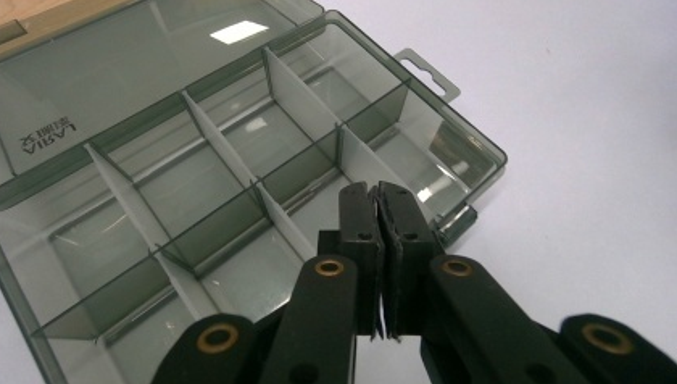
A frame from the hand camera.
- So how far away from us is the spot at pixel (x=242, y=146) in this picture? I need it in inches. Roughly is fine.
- The estimated depth of the spot at pixel (x=242, y=146) from the camera is 8 inches.
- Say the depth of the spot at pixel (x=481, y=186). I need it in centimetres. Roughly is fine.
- The spot at pixel (x=481, y=186) sits 16 centimetres from the camera.
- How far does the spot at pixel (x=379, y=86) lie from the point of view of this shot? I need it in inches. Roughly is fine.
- Measured from the camera, the spot at pixel (x=379, y=86) is 8 inches away.
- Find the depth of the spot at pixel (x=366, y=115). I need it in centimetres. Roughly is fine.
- The camera sees the spot at pixel (x=366, y=115) at a depth of 17 centimetres.
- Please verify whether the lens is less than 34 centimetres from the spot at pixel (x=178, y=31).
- yes
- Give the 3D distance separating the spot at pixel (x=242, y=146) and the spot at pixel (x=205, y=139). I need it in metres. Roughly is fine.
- Straight-line distance, the spot at pixel (x=242, y=146) to the spot at pixel (x=205, y=139): 0.02 metres.
